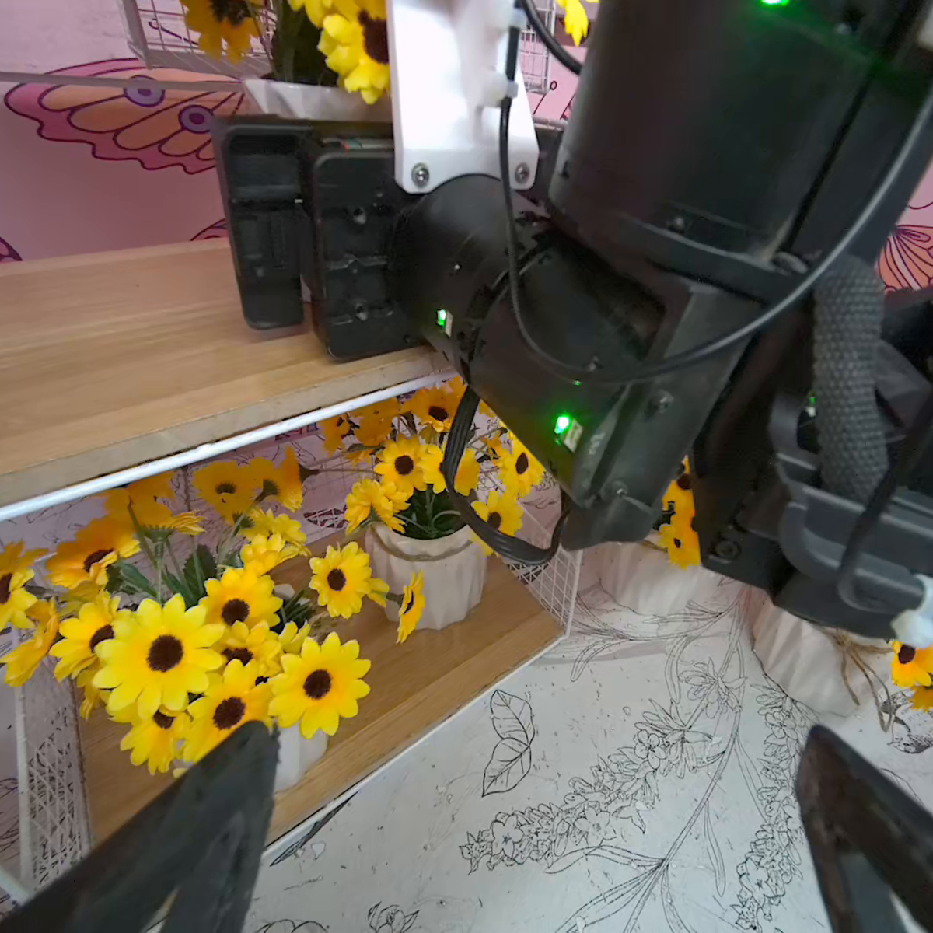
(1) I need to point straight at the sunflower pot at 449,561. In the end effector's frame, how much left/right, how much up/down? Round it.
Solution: 6 centimeters left and 13 centimeters down
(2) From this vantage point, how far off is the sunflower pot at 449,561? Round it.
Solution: 36 centimeters
